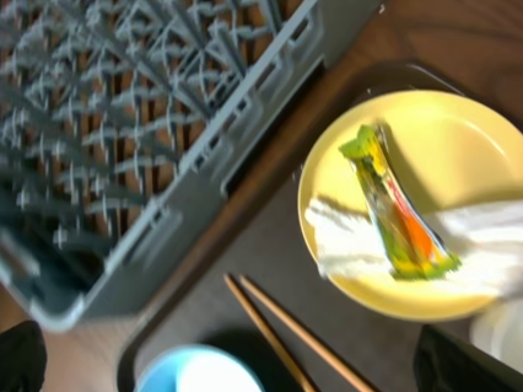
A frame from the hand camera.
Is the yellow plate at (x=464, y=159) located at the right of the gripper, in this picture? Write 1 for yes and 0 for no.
1
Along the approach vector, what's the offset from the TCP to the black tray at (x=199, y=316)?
23.0 cm ahead.
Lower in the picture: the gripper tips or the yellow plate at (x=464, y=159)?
The gripper tips are lower in the picture.
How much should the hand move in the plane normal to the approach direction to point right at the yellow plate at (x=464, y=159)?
It's 19.6 cm right and 2.5 cm down.
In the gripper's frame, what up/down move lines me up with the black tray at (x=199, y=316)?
Move 17.5 cm down.
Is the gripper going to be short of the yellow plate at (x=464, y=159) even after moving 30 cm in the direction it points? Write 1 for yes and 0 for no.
0
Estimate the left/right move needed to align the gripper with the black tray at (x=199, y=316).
Just about 2.5 cm left.
